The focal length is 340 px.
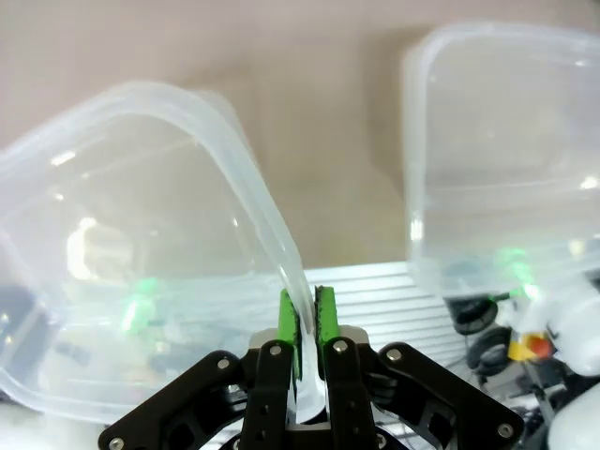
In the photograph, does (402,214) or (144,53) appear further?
(402,214)

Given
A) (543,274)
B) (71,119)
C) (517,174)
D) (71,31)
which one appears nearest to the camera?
(71,31)

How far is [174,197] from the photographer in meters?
0.296

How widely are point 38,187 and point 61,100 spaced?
10.3 centimetres

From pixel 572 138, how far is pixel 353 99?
0.251m

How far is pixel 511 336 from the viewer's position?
24.06 inches

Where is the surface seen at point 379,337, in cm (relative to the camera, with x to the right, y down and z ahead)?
(15.8, 20.9, 64.9)

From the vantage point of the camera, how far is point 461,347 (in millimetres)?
683

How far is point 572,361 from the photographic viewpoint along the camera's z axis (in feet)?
1.198

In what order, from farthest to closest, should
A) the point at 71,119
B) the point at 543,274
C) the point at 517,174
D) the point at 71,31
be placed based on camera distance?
1. the point at 543,274
2. the point at 517,174
3. the point at 71,119
4. the point at 71,31

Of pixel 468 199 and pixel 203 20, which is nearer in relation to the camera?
pixel 203 20

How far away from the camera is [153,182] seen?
0.290m

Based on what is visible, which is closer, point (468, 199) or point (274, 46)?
point (274, 46)

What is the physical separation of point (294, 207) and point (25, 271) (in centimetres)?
39.0

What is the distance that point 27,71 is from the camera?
9.40 inches

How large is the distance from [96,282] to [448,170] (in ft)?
1.330

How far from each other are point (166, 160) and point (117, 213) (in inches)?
3.27

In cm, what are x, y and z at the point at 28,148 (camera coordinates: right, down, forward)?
(-29.3, -9.0, 27.6)

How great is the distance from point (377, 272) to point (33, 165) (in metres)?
0.523

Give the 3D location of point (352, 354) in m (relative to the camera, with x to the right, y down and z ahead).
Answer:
(0.017, 0.039, 0.104)

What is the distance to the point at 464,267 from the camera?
0.374 meters

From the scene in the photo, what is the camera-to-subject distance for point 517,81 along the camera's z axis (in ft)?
0.826

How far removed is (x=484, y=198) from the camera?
0.320 meters
